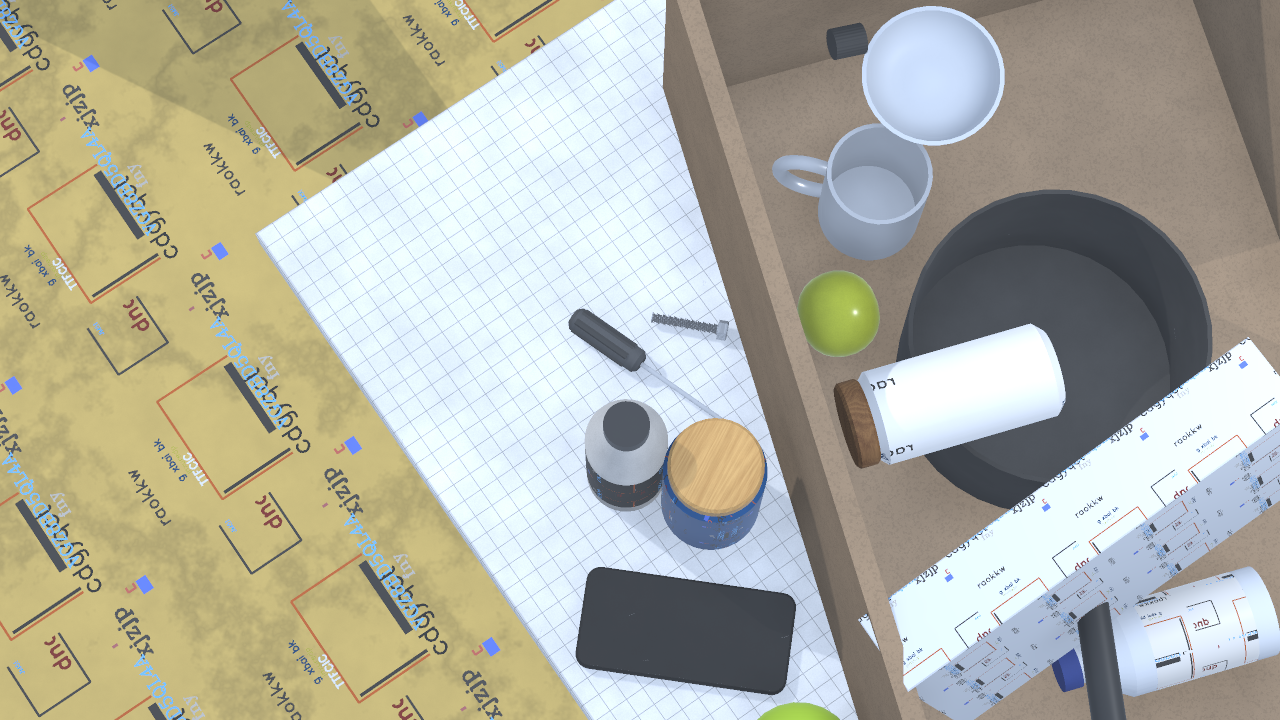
Input: How much distance separates the camera from the jar near <713, 483>? Reply in plain English.
Output: The camera is separated from the jar near <713, 483> by 1.73m.
Input: From the camera, how far is the bolt near <694, 325>? Reply in plain English.
Output: From the viewpoint of this photo, the bolt near <694, 325> is 1.88m away.
Input: What's farther from the viewpoint: point <291, 169> or point <1152, 158>? Reply in plain English.
Output: Between point <291, 169> and point <1152, 158>, the object deeper in the scene is point <291, 169>.
Input: farther from camera: point <363, 494> than the bottle near <625, 454>? Write 1 for yes and 0 for no.
Output: 1
Input: What's the depth of the mug near <865, 190> in this frame? Reply in plain English.
Output: The distance between the lens and the mug near <865, 190> is 1.90m.
Input: What's the distance from my viewpoint to point <1032, 406>? Reply in plain English.
Output: Seen from the camera, point <1032, 406> lies at a depth of 1.70m.
Input: I'd like to know the distance between the jar near <713, 483> and the bolt near <694, 325>. Reply in plain English.
Output: The bolt near <694, 325> lies at a distance from the jar near <713, 483> of about 0.18m.
